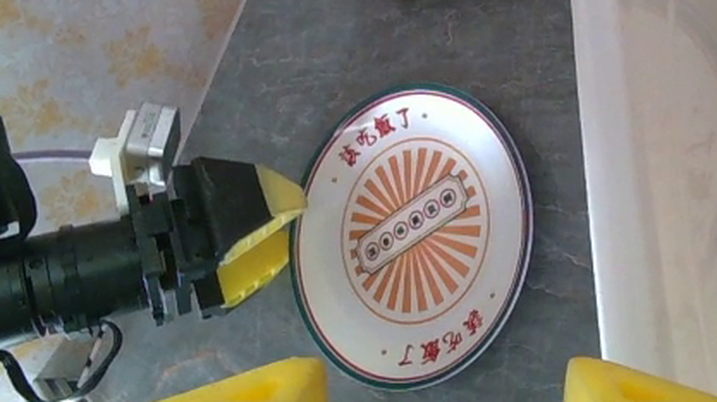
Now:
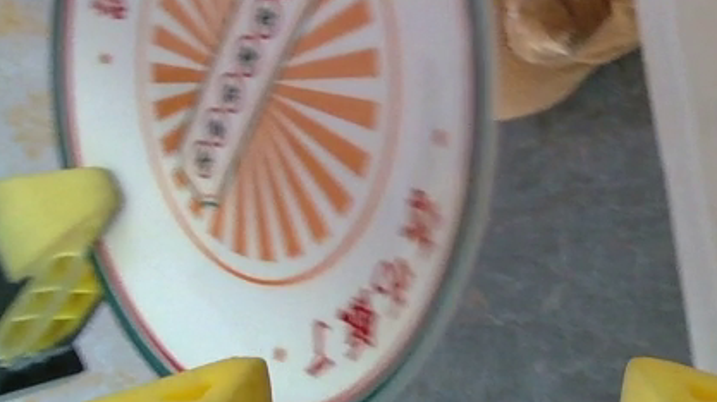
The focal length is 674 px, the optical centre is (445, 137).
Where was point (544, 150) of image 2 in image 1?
[407, 22]
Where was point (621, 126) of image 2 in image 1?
[492, 0]
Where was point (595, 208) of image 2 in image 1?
[457, 85]
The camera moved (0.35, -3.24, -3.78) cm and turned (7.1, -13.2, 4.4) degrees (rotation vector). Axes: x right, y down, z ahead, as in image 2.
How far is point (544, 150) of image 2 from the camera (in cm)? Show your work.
Same point in image 1: (407, 22)
Lens distortion: small
Corrected for the turn = (407, 22) rotated by (-7.1, 13.2, -4.4) degrees = (557, 103)
Parallax in y = 103 - 150 = -47 px
Pixels from centre = 103 - 137 = -34 px
Depth = (focal length * move down - pixels from centre * move ahead) / parallax = (674 * (-3.24) - (-34) * (-3.78)) / (-47) = (-2183.76 - 128.52) / (-47) = -2312.28 / (-47) = 49.2 cm
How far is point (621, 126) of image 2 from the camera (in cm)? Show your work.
Same point in image 1: (492, 0)
Lens distortion: small
Corrected for the turn = (492, 0) rotated by (-7.1, 13.2, -4.4) degrees = (643, 72)
Parallax in y = 72 - 126 = -54 px
Pixels from centre = 72 - 137 = -65 px
Depth = (focal length * move down - pixels from centre * move ahead) / parallax = (674 * (-3.24) - (-65) * (-3.78)) / (-54) = (-2183.76 - 245.7) / (-54) = -2429.46 / (-54) = 45.0 cm
